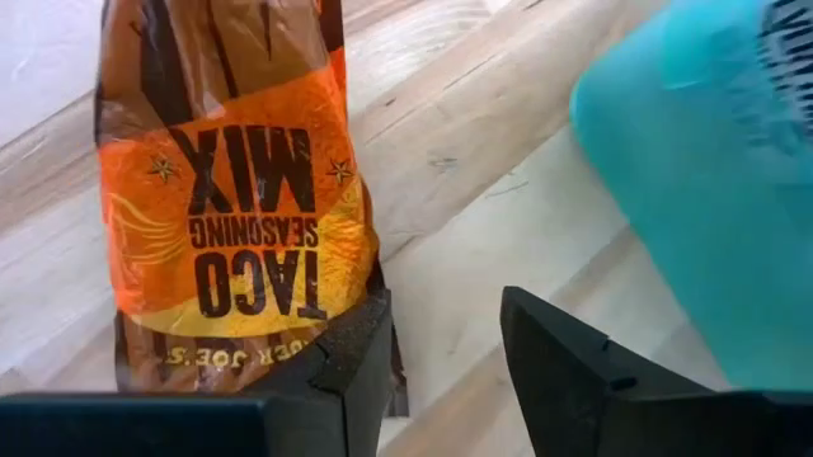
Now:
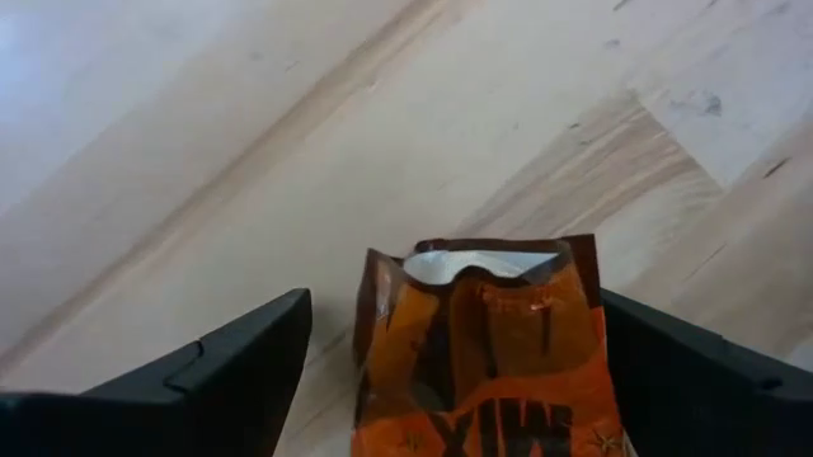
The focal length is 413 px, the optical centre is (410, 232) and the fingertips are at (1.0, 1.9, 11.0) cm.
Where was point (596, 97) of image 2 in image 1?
out of view
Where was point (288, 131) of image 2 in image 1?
out of view
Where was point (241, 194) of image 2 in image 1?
out of view
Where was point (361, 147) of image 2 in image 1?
out of view
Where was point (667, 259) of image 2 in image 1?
[434, 66]
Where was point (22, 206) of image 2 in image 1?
out of view
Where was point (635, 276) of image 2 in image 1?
[402, 77]
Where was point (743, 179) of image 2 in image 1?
[508, 8]
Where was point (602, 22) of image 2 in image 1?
out of view
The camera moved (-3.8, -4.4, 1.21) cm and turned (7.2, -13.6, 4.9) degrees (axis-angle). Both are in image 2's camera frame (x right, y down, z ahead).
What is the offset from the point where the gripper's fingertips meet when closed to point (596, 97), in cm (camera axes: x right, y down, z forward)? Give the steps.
Same point in image 1: out of view, so can't triangulate
Estimated depth ≈ 11.6 cm
Right of the camera = (x − centre x) × depth / focal length = (596 − 410) × 11.6 / 413 = 5.2 cm
Down from the camera = (y − centre y) × depth / focal length = (97 − 232) × 11.6 / 413 = -3.8 cm
Offset = (right, down, depth) − fingertips = (5.2, -3.8, 11.6) − (1.0, 1.9, 11.0) = (4.2, -5.7, 0.6) cm
Between the fingers? no
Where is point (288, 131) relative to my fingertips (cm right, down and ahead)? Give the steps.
Same point in image 1: out of view, so can't triangulate
Estimated depth ≈ 11.5 cm
Right of the camera = (x − centre x) × depth / focal length = (288 − 410) × 11.5 / 413 = -3.4 cm
Down from the camera = (y − centre y) × depth / focal length = (131 − 232) × 11.5 / 413 = -2.8 cm
Offset = (right, down, depth) − fingertips = (-3.4, -2.8, 11.5) − (1.0, 1.9, 11.0) = (-4.4, -4.7, 0.5) cm
Between the fingers? no
